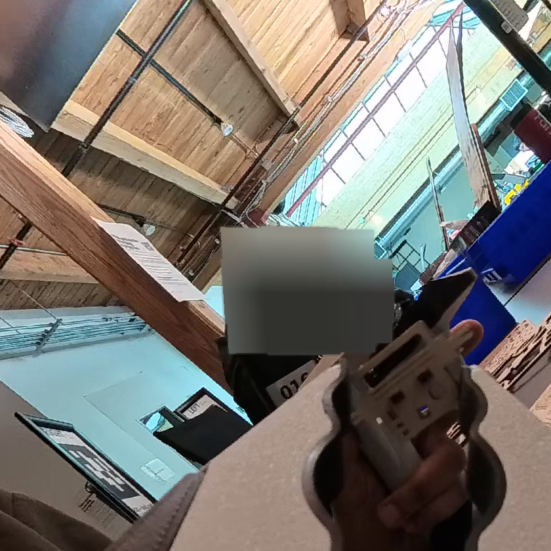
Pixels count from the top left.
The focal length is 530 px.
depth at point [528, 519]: 7.0 centimetres
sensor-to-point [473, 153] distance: 127.4 centimetres
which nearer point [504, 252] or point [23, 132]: Point [504, 252]
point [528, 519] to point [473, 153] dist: 131.8 centimetres
